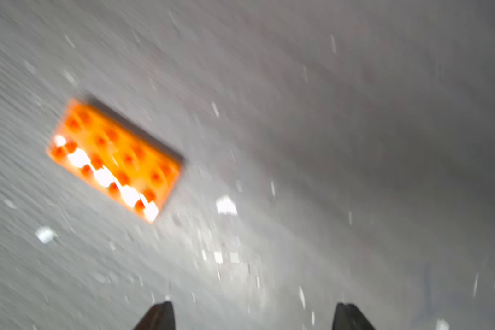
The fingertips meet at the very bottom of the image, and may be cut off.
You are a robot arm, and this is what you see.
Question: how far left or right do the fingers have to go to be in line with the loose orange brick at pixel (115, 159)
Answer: 0.078 m left

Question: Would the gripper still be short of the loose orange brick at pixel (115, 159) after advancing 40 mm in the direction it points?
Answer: yes

